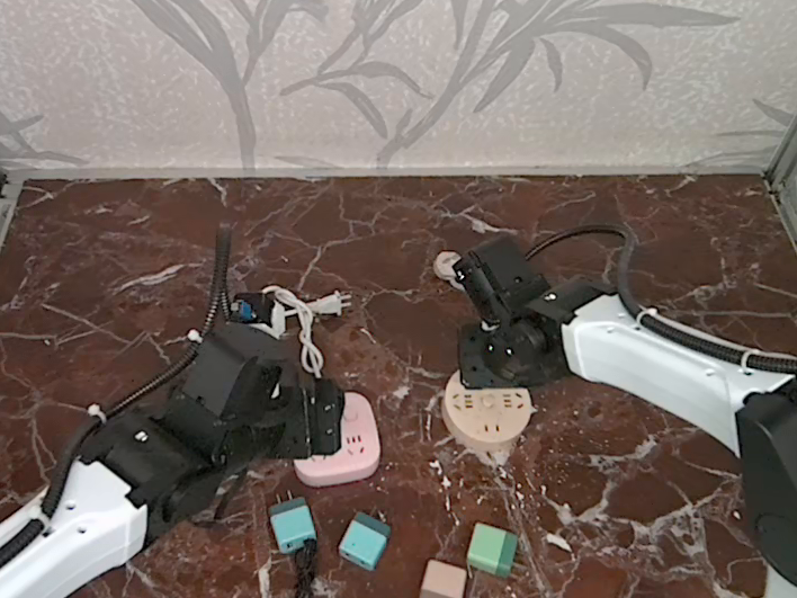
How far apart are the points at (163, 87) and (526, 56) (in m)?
0.507
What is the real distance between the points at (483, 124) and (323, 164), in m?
0.249
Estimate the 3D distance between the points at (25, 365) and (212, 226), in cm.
31.7
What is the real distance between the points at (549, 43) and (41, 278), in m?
0.759
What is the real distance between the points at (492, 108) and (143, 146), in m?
0.522
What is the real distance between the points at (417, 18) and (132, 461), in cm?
72.6
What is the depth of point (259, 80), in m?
1.159
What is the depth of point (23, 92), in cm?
116.4
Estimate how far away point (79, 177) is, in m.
1.249
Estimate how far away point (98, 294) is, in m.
1.104
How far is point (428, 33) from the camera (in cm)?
110.5
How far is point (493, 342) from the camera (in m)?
0.817
